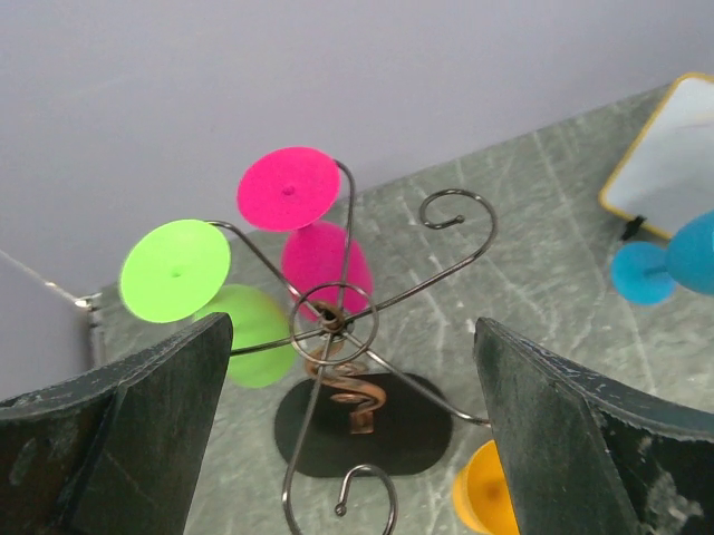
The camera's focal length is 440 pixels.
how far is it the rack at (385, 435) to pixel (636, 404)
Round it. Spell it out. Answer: Forty-eight centimetres.
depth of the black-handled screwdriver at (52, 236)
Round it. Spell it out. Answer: No black-handled screwdriver in this image.
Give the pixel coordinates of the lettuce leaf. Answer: No lettuce leaf in this image.
